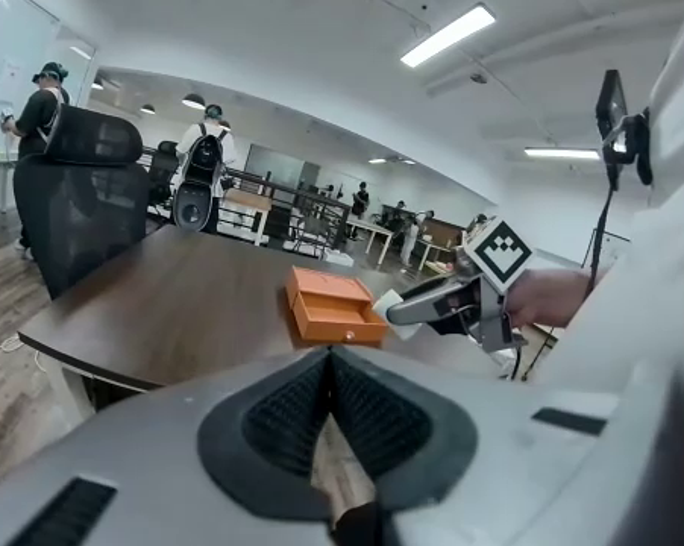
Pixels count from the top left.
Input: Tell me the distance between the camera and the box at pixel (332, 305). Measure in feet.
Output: 2.3 feet
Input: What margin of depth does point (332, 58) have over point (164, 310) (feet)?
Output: 6.9 feet
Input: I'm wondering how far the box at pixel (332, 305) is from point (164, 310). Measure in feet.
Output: 1.5 feet
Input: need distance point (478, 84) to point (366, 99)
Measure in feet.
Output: 5.9 feet
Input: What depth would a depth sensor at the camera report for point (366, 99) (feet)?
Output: 10.0 feet
